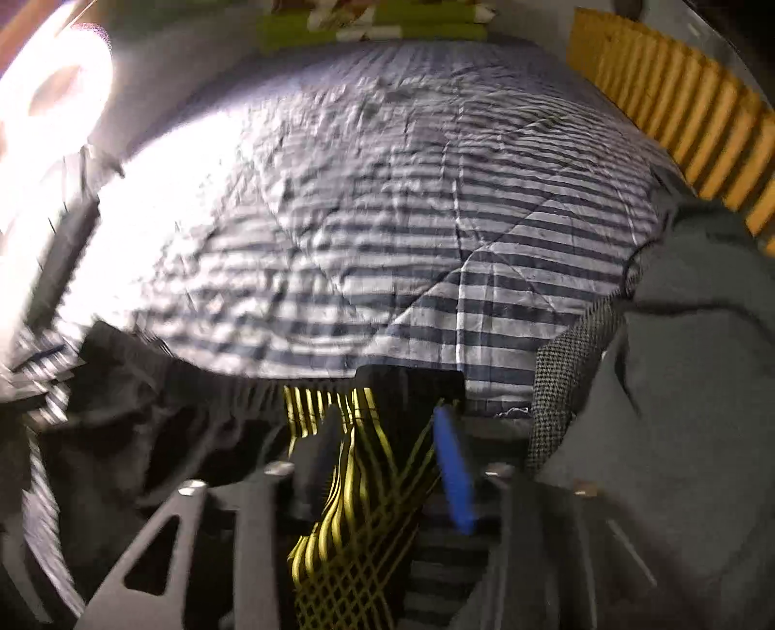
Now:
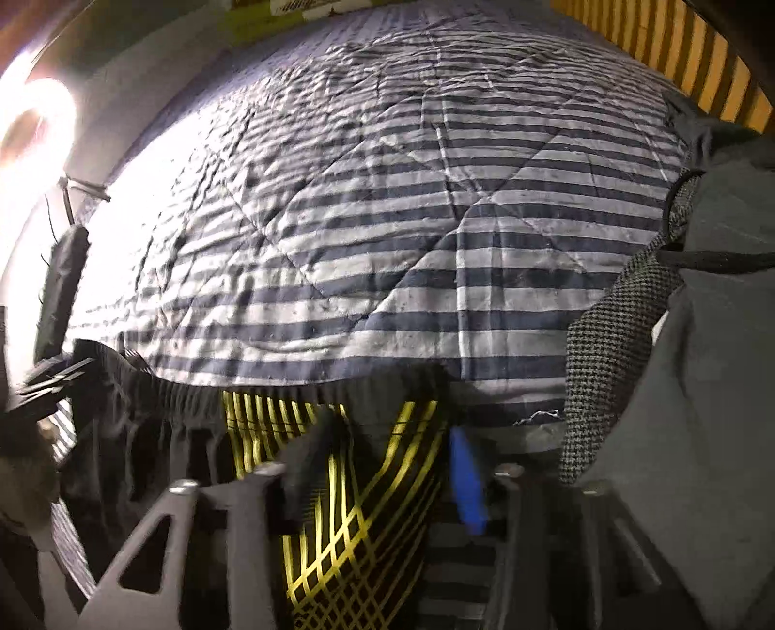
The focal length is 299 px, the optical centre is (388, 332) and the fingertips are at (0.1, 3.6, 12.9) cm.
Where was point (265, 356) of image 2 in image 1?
[294, 347]
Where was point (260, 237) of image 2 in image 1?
[295, 248]
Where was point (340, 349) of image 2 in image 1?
[362, 347]
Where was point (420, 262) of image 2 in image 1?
[432, 290]
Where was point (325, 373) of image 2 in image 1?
[348, 366]
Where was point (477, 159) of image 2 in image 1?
[482, 214]
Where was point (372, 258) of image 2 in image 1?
[395, 281]
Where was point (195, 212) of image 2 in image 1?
[229, 212]
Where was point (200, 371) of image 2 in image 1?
[226, 354]
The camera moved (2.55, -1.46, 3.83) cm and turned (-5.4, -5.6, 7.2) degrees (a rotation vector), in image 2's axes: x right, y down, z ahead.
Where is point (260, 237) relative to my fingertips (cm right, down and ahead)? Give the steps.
Same point in image 1: (295, 248)
Lens distortion: too large to triangulate
Depth by eye ≈ 17.7 cm
Right of the camera ≈ -8.4 cm
Down from the camera ≈ -6.2 cm
From the fingertips = (right, down, depth) − fingertips = (-8.4, -6.2, 17.7) − (0.1, 3.6, 12.9) = (-8.5, -9.8, 4.8) cm
Is that point where the fingertips would close? no
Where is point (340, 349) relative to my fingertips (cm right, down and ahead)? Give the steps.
Same point in image 1: (362, 347)
Lens distortion: small
Without the rotation = (362, 347) rotated by (5.4, 5.6, -7.2) degrees = (392, 320)
Parallax in x = 392 − 340 = 52 px
Pixels from centre = 392 − 388 = 4 px
Depth = (focal length × move right − pixels from centre × move ahead) / parallax = (299 × 2.55 − 4 × 3.83) / 52 = (762.45 − 15.32) / 52 = 747.13 / 52 = 14.4 cm
Right of the camera = (x − centre x) × depth / focal length = (340 − 388) × 14.4 / 299 = -2.3 cm
Down from the camera = (y − centre y) × depth / focal length = (349 − 332) × 14.4 / 299 = 0.8 cm
From the fingertips = (right, down, depth) − fingertips = (-2.3, 0.8, 14.4) − (0.1, 3.6, 12.9) = (-2.4, -2.8, 1.5) cm
Is that point where the fingertips would close? no
